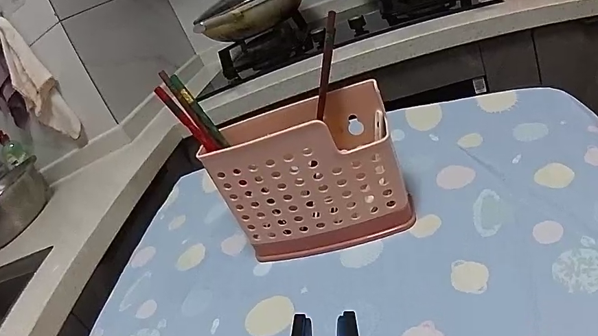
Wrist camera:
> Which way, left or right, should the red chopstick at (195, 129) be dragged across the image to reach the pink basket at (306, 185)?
Right
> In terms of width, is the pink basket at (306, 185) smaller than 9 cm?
No
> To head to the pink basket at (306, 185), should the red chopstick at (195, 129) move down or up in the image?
Down
